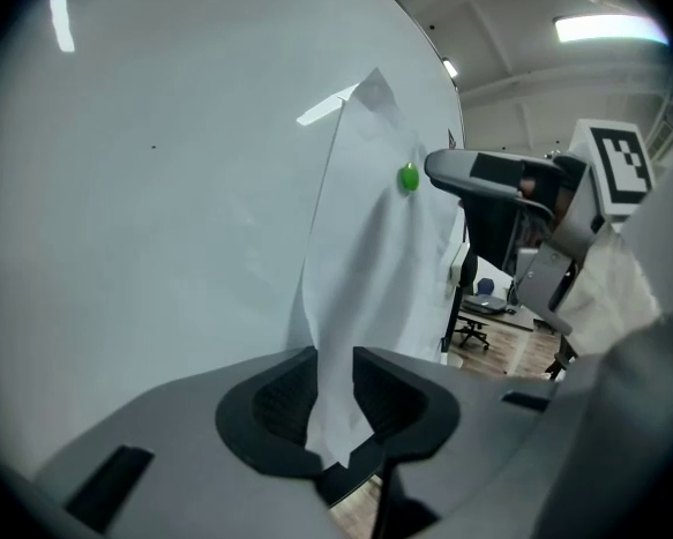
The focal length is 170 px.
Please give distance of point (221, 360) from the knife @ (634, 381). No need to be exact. The camera can't see the knife from here.
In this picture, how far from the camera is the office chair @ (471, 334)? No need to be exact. 2.46 metres.
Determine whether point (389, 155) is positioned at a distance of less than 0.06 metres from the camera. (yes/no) No.
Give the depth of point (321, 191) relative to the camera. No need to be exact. 0.10 metres.
